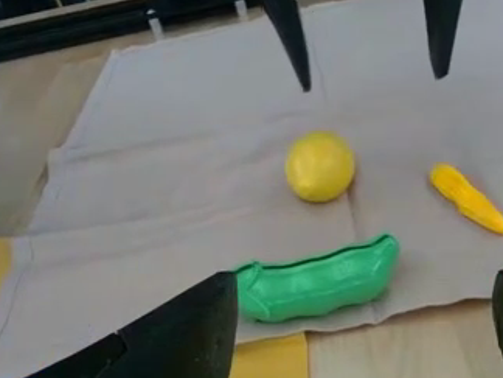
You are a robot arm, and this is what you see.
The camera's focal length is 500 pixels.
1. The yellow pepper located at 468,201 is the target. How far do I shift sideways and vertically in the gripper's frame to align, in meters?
Move 0.08 meters to the right and 0.04 meters down.
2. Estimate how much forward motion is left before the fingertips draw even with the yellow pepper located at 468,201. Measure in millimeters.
183 millimeters more.
